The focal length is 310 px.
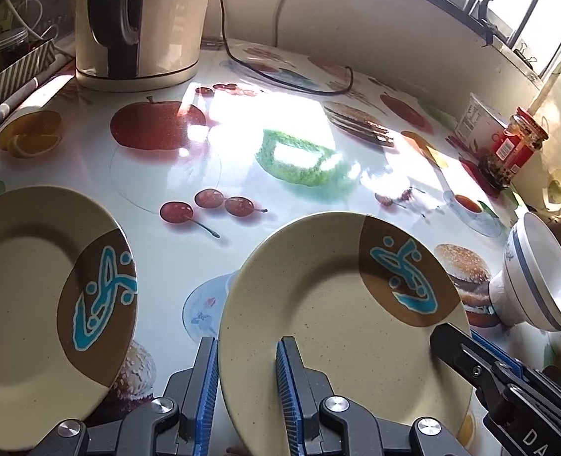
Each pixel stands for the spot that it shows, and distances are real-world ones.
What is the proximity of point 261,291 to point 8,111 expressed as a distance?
358mm

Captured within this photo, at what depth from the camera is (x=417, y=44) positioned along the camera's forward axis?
18.52 inches

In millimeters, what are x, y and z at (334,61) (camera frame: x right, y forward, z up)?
(105, 495, 304)

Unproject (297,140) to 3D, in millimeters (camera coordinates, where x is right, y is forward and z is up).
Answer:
(17, 272, 80)

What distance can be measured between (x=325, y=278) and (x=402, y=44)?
54.4 cm

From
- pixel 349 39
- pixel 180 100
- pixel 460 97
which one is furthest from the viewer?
pixel 460 97

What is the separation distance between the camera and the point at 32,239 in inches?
5.12

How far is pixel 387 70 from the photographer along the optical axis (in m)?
0.518

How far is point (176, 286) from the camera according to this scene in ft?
0.504

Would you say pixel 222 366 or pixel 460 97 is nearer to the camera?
pixel 222 366

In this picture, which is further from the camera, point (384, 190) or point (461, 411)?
point (384, 190)

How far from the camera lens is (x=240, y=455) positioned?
0.363 feet

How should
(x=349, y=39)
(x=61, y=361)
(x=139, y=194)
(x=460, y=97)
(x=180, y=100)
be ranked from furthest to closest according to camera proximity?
(x=460, y=97)
(x=349, y=39)
(x=180, y=100)
(x=139, y=194)
(x=61, y=361)

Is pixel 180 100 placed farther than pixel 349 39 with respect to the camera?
No

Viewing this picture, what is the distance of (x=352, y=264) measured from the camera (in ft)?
0.522

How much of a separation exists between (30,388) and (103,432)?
0.229ft

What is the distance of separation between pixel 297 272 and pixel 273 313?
0.078 feet

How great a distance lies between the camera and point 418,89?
1.778 feet

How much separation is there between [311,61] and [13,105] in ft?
1.421

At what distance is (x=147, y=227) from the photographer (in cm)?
17.0

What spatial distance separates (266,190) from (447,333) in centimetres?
15.0

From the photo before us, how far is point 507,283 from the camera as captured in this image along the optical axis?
207mm

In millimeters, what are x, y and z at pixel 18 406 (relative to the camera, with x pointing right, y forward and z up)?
(-112, 78, -74)
